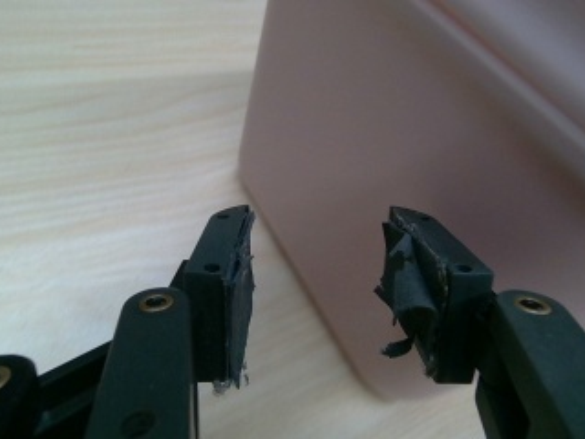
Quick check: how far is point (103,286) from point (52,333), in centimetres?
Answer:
2.5
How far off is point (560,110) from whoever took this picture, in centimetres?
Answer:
7.4
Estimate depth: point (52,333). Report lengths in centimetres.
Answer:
14.5
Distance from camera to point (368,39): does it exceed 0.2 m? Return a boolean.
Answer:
false
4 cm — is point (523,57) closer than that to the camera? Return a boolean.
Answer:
false
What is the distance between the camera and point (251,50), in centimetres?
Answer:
28.8
